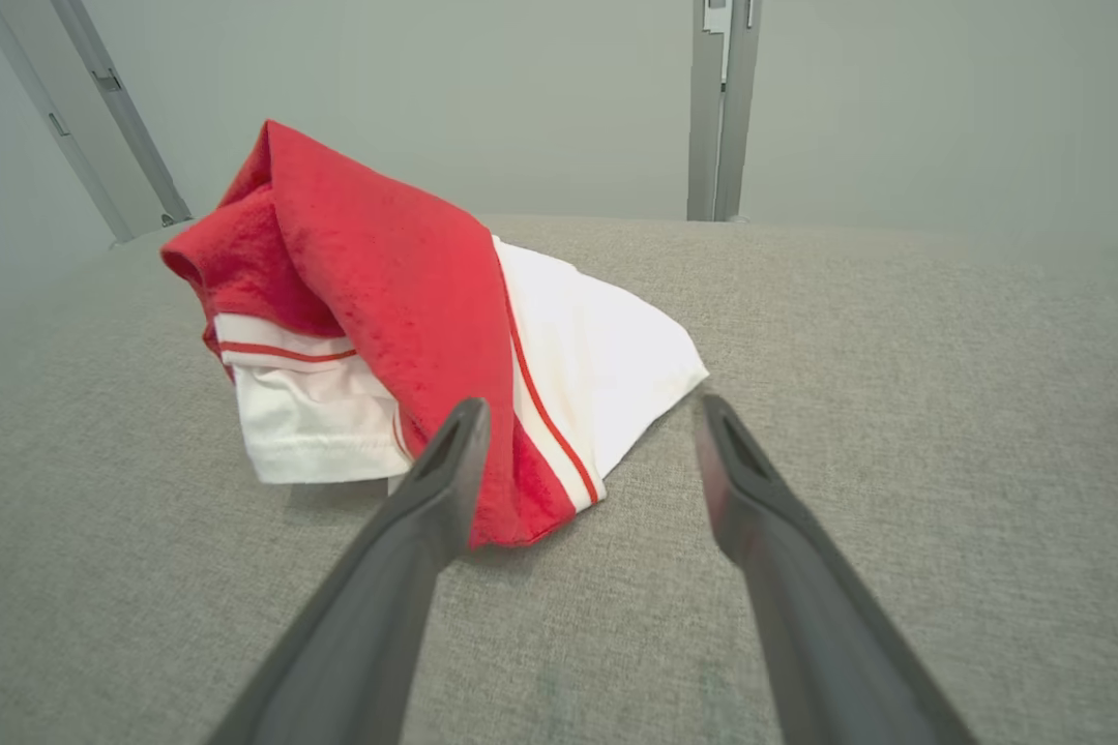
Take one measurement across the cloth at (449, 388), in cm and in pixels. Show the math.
Real span ~ 18.7 cm
Edges: (163, 246), (610, 468)
Apparent span = sqrt((610 - 163)**2 + (468 - 246)**2) = 499 px
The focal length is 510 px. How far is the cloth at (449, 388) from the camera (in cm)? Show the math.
Distance = focal length * real span / apparent span = 510 * 18.7 / 499 = 19.1 cm
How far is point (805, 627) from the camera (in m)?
0.062
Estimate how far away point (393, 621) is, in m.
0.067
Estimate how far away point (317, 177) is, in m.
0.200
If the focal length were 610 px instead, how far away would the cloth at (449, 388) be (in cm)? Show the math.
Distance = focal length * real span / apparent span = 610 * 18.7 / 499 = 22.9 cm
